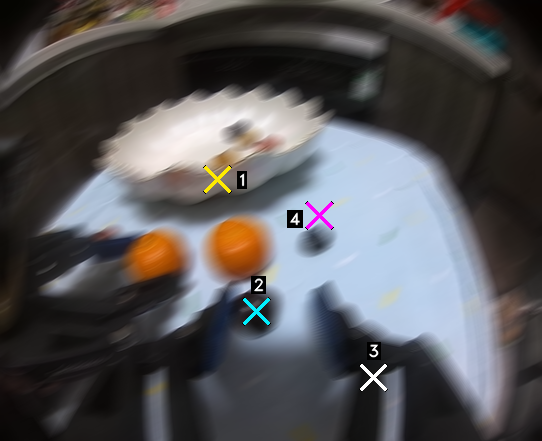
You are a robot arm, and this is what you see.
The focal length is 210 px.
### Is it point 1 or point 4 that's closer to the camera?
point 1

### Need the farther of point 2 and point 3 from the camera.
point 2

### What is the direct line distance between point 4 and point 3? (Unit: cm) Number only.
16.4

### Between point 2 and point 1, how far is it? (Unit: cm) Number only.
10.1

